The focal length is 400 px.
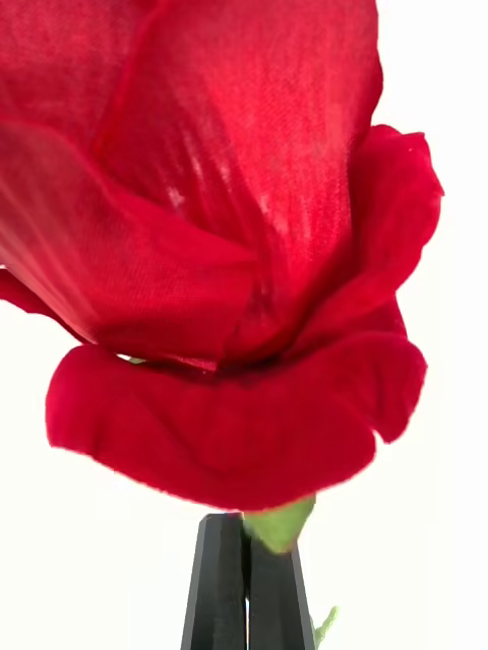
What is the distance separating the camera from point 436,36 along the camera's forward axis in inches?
5.67

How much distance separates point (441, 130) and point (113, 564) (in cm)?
22.7

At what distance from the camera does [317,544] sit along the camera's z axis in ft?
0.569

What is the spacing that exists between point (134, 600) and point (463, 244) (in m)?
0.209

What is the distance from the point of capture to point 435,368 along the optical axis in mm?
161

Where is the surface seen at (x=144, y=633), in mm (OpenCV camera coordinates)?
(-44, 143, 183)

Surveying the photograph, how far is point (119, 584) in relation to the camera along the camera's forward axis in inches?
7.12

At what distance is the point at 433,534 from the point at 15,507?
185 mm

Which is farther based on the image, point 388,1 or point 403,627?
point 403,627

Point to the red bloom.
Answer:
[225, 255]

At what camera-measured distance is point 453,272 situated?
15.5cm

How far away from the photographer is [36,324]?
0.546ft

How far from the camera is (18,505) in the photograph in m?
0.178

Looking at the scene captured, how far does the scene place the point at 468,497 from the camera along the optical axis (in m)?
0.167

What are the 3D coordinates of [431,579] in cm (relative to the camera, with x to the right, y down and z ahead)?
(8.5, 11.1, 17.3)

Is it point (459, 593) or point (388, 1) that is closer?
point (388, 1)

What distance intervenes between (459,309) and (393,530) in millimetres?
98
